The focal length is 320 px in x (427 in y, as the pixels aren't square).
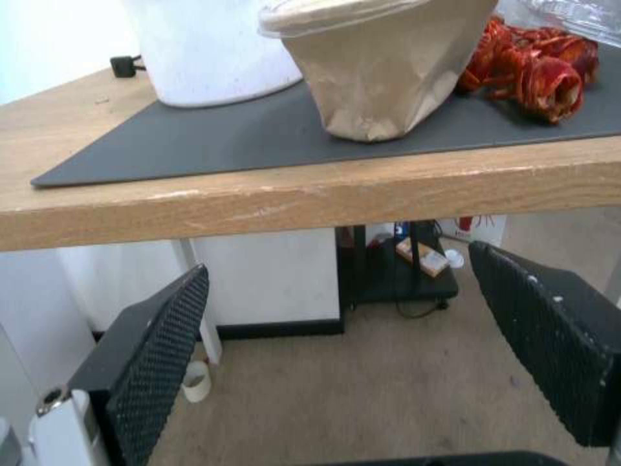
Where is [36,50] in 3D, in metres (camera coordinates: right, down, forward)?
(-0.687, -0.353, 0.792)

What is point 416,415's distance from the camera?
35.12 inches

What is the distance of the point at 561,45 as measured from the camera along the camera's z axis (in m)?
0.234

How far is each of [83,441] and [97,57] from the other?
0.953 metres

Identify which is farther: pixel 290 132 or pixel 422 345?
pixel 422 345

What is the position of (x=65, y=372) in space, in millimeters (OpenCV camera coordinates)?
(-820, 339, 1059)

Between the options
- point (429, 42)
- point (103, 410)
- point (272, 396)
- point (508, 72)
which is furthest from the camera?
point (272, 396)

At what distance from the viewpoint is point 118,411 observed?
0.229 feet

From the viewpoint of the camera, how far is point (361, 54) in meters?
0.159

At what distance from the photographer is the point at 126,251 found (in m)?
1.055

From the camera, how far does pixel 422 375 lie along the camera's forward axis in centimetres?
97.5

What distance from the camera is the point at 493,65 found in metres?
0.241

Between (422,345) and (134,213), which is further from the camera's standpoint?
(422,345)

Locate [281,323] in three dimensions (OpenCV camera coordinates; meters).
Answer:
(-0.105, 0.232, 1.147)

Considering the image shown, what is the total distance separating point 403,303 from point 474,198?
1.076 meters

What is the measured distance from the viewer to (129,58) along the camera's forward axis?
1.853 feet

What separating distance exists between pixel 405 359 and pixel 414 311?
181 mm

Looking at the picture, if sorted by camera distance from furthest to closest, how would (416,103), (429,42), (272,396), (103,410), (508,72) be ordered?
(272,396)
(508,72)
(416,103)
(429,42)
(103,410)

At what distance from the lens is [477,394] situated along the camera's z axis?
3.008 ft

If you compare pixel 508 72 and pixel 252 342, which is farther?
pixel 252 342

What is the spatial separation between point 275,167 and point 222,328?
106.2 centimetres

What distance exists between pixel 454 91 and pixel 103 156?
287 mm

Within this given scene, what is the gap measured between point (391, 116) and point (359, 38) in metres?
0.047
